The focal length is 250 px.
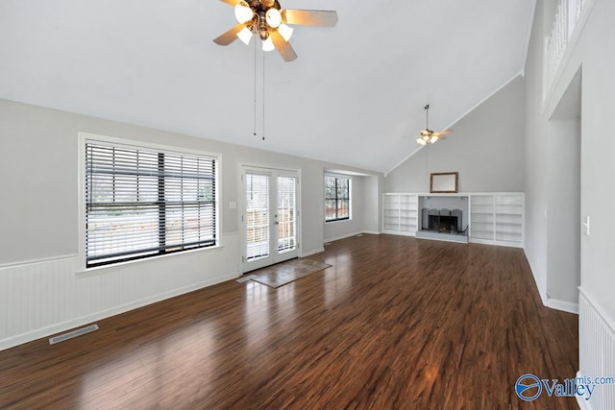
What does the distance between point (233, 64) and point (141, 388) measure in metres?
3.33

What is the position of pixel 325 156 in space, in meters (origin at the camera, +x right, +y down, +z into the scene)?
(0.45, -1.24, 6.21)

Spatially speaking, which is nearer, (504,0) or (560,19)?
(560,19)

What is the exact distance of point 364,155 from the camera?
717cm

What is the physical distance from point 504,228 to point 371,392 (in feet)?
24.3

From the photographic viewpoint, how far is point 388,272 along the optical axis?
188 inches

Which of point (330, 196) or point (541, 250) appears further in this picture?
point (330, 196)

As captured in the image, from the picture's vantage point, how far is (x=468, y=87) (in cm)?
623

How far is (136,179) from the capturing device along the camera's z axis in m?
3.33

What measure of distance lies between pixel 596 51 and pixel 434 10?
2.54m

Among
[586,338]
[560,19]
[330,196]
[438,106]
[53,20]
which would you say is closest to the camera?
[586,338]

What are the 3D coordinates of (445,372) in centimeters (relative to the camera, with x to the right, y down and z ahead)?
(116, 141, 207)

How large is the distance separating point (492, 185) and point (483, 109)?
2.29 metres

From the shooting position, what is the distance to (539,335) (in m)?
2.59

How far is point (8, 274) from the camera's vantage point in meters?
2.46

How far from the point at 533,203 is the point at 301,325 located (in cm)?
466

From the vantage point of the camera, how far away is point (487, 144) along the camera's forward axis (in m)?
7.37

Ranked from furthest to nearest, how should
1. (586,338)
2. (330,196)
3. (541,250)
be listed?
(330,196) > (541,250) > (586,338)

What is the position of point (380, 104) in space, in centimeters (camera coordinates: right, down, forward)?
(148, -206, 503)

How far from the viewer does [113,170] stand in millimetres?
3125

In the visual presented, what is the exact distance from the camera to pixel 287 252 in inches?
219

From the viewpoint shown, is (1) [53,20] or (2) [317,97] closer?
(1) [53,20]

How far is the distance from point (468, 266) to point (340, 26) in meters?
4.98
